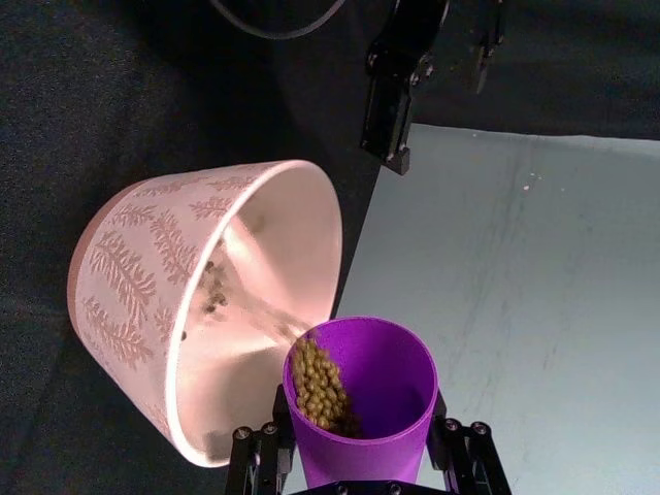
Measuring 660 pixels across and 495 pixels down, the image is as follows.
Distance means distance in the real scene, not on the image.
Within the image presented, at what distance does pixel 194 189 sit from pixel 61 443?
0.461 feet

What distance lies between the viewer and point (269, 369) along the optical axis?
0.751 feet

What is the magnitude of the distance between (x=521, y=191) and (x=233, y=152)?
0.642m

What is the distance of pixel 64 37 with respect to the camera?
0.145 metres

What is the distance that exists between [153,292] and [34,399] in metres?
0.093

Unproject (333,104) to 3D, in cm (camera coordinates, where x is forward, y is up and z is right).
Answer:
(35.7, 12.6, 0.4)

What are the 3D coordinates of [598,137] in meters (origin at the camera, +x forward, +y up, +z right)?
(0.719, 0.198, 0.482)

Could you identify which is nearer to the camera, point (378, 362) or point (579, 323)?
point (378, 362)

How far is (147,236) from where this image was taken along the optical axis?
0.472 feet

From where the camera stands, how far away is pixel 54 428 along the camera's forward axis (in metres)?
0.182

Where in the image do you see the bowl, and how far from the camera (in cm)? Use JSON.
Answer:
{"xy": [125, 272], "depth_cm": 14.3}

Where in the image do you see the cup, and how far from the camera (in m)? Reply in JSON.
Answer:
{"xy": [376, 375], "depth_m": 0.164}

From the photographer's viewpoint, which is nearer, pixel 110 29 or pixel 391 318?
pixel 110 29

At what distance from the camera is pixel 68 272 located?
170 mm

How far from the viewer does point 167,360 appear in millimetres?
124

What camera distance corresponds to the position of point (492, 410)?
0.682 m

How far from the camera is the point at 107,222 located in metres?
0.164

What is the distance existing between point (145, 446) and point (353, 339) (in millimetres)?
168

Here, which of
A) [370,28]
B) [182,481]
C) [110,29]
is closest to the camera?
[110,29]
